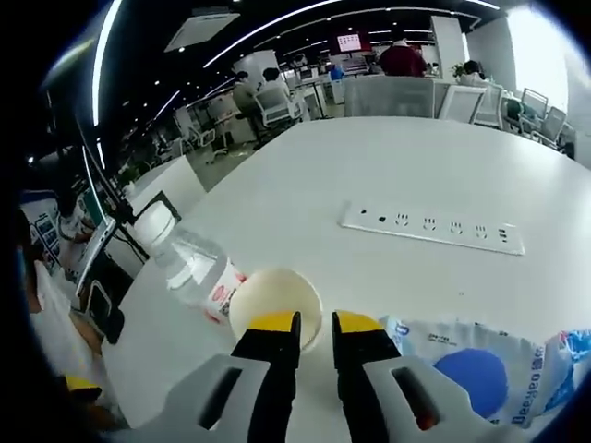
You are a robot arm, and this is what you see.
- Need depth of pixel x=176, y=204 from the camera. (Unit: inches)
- roughly 64.6in
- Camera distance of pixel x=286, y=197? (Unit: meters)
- roughly 0.405m
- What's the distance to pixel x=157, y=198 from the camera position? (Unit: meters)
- roughly 1.431m
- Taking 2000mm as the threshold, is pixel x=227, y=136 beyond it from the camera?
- yes
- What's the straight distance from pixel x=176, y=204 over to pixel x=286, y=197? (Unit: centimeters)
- roughly 182.1cm
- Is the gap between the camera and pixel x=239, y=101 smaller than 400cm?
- yes
